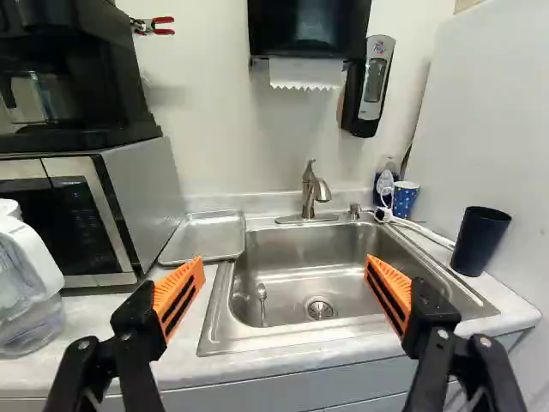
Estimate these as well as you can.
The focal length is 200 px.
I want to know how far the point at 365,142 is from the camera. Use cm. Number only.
83.5
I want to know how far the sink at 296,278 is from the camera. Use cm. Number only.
80.7
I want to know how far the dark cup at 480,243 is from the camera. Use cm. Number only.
48.2
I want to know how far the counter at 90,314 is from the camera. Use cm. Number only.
43.0
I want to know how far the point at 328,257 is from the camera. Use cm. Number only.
83.6
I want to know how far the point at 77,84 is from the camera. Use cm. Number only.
42.9
